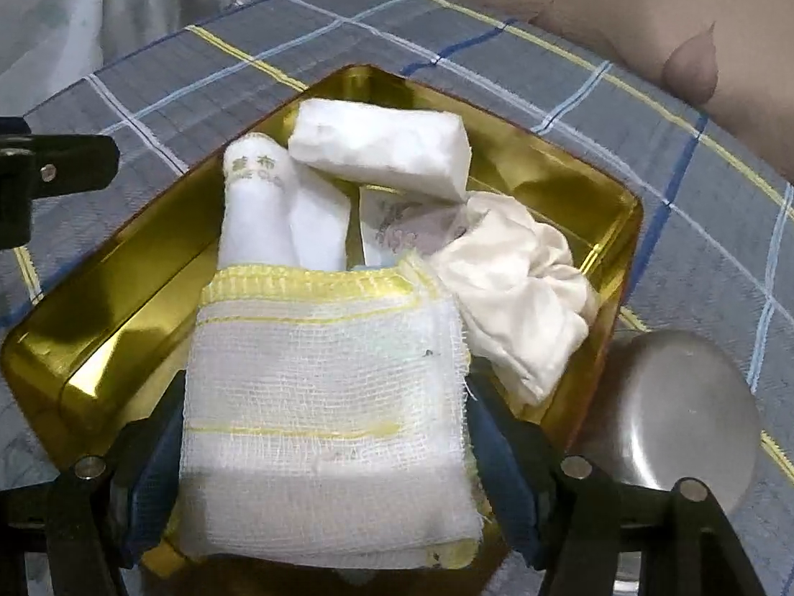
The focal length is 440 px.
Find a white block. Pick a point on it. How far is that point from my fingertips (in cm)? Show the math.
Where the fingertips would meet: at (335, 384), depth ≈ 12.9 cm
White block: at (381, 150), depth ≈ 16.4 cm
Ahead = object depth − fingertip depth = 16.4 − 12.9 = 3.5 cm
Right of the fingertips ≈ 1.8 cm
Down from the fingertips ≈ -7.9 cm
Distance = √(ahead² + right² + down²) = √(3.5² + 1.8² + (-7.9)²) = 8.8 cm
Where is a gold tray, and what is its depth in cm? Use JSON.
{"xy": [97, 330], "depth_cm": 17.5}
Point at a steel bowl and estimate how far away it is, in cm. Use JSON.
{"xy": [672, 416], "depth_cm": 12.0}
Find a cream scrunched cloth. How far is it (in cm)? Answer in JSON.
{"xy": [521, 294], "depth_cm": 13.5}
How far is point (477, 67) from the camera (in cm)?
31.4
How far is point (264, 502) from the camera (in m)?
0.080
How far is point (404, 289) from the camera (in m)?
0.104
